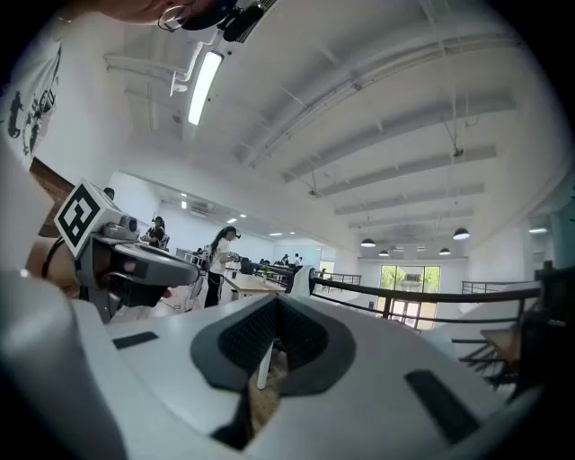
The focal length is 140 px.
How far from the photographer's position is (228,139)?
110.51 inches

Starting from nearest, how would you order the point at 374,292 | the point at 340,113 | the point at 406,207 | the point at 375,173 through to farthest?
the point at 374,292 < the point at 340,113 < the point at 375,173 < the point at 406,207

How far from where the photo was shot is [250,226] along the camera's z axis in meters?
6.949

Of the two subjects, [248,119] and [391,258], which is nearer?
[248,119]

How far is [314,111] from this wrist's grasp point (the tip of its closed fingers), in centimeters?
257.5

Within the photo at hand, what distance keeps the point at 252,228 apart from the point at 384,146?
6.305 metres

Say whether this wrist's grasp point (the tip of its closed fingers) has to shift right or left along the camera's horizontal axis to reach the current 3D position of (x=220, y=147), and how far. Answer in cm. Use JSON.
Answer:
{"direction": "left", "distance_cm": 167.4}

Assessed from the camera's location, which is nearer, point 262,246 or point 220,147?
point 220,147

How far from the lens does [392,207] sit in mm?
4131

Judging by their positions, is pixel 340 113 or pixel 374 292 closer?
pixel 374 292

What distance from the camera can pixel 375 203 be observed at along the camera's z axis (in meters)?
4.605

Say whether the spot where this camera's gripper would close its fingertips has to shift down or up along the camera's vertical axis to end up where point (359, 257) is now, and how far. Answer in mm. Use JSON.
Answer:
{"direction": "down", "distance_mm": 1510}

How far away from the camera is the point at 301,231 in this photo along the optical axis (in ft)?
15.542

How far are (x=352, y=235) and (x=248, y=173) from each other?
19.327ft

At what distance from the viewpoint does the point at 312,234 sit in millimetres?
4934

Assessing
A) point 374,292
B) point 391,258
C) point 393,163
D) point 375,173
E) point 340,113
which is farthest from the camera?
point 391,258

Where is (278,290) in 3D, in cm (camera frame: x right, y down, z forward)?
(-9.1, 92.7, 193.1)

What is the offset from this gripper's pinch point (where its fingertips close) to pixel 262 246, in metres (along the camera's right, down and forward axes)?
(-1.165, 0.915, 7.231)

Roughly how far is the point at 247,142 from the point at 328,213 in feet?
13.804

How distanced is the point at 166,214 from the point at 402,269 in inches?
482.69

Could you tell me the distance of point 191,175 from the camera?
9.103 ft

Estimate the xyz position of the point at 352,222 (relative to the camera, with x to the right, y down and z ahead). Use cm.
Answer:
(343.4, -33.4, 636.8)

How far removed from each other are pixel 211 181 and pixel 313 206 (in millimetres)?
3612

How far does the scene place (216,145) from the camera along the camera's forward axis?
3.020 m

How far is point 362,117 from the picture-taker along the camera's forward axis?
190.1cm

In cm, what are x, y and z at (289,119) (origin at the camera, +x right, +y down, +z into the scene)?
(10.0, -193.3, 202.0)

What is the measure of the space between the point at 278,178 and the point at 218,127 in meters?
2.218
